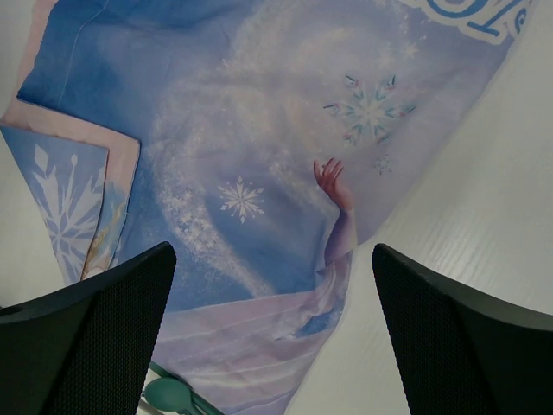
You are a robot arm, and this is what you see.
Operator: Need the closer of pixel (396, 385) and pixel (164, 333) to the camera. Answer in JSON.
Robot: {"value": "pixel (396, 385)"}
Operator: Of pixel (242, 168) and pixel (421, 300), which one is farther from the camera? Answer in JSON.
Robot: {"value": "pixel (242, 168)"}
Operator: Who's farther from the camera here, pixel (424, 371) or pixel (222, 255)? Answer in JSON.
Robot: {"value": "pixel (222, 255)"}
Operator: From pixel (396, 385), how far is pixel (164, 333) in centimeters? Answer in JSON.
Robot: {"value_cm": 21.7}
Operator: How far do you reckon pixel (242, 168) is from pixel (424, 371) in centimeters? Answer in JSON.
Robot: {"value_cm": 23.1}
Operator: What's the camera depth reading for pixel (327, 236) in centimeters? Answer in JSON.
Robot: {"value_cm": 28.1}
